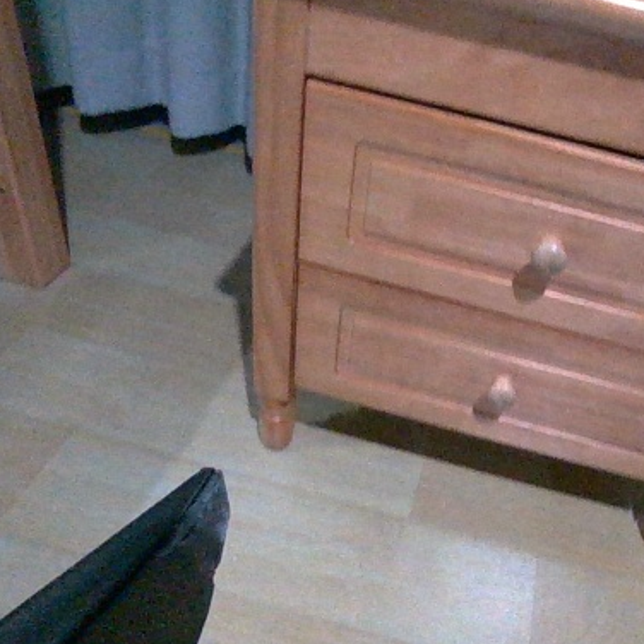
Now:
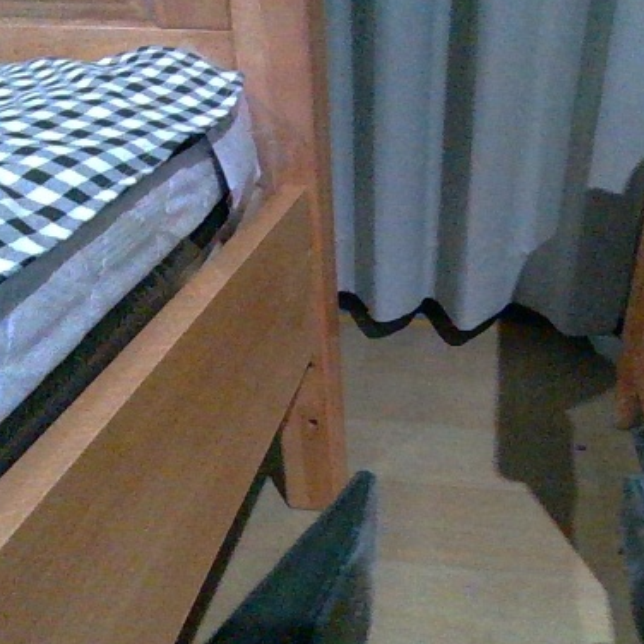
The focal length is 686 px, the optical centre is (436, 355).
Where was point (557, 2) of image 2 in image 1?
out of view
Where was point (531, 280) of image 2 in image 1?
hidden
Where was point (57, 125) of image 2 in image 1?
out of view
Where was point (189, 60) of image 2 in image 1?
out of view
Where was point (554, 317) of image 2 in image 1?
hidden
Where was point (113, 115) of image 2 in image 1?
out of view
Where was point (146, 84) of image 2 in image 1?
out of view
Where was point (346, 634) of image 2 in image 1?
on the gripper
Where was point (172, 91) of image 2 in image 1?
out of view
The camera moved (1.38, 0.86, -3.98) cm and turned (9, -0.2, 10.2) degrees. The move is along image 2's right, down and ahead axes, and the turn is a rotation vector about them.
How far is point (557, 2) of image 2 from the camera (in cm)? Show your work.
Match in image 1: out of view, so can't triangulate
Estimated depth ≈ 85.9 cm
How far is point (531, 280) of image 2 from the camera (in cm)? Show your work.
Match in image 1: hidden, so can't triangulate
Estimated depth ≈ 112.5 cm
